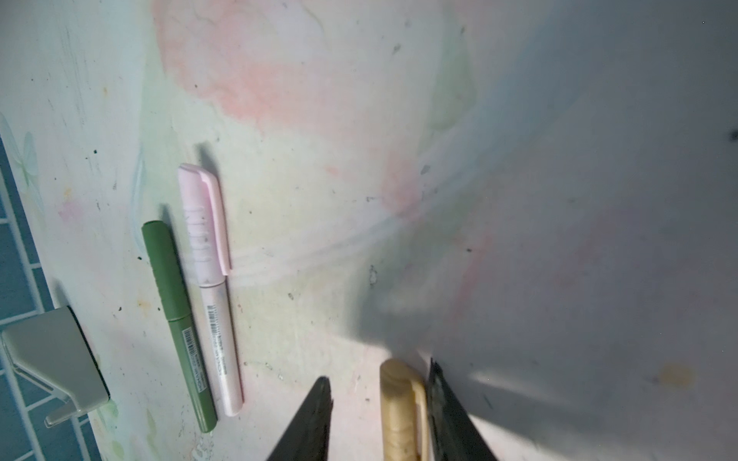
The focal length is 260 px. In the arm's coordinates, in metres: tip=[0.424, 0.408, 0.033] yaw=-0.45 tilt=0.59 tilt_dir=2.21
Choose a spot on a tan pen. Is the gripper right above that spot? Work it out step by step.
Tan pen: at (401, 381)
Spot straight below the gripper: (381, 378)
Error right in the image: about 0.008 m
Error up in the image: about 0.000 m
Image right, in the arm's axes = (cos(yaw), sin(yaw)) = (cos(-0.45), sin(-0.45)) = (0.900, -0.435)
Image up, in the arm's axes = (-sin(yaw), cos(yaw)) = (0.435, 0.900)
Move = error right * image right + error up * image up = 0.008 * (0.900, -0.435) + 0.000 * (0.435, 0.900) = (0.007, -0.003) m
New position = tip + move = (0.424, 0.408) + (0.007, -0.003) = (0.431, 0.405) m
Length of the move = sqrt(0.007^2 + (-0.003)^2) = 0.008 m
Lined up (within 0.02 m)? 0.008 < 0.02, so yes
